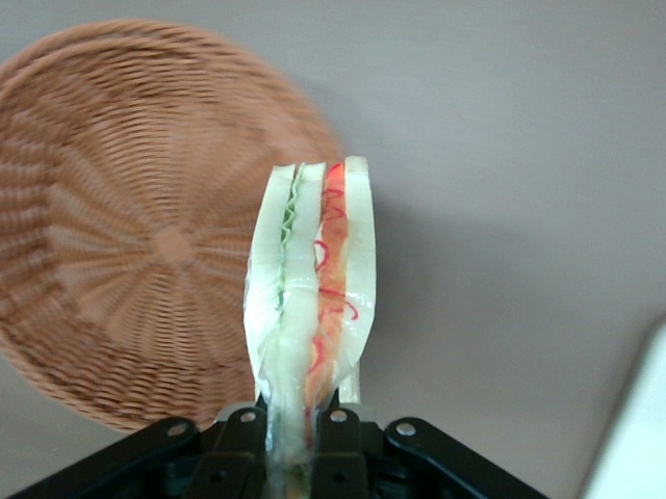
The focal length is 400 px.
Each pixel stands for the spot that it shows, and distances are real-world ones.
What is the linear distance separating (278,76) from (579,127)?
0.212 m

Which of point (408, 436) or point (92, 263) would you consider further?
point (92, 263)

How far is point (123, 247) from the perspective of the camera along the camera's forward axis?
0.318 metres

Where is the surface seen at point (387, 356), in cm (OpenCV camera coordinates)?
(4.3, 8.5, 33.7)

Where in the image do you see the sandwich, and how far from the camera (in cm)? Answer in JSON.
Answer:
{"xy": [312, 281], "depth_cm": 14.4}

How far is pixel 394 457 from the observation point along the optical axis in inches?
4.12

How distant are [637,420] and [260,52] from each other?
41.6 cm

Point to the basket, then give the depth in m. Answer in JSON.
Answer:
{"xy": [125, 239], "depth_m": 0.316}

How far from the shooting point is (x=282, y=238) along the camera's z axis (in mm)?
156

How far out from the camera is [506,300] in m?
0.318

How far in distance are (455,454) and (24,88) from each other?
323 millimetres

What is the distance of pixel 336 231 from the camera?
156 mm

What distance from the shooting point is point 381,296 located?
1.067ft

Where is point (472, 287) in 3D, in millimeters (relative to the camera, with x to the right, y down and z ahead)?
(108, 26, 318)

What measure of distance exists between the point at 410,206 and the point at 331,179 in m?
0.144

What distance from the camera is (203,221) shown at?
30.8 centimetres

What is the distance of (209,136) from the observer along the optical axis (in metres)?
0.295

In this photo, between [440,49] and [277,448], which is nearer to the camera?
[277,448]

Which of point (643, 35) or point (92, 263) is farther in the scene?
point (92, 263)
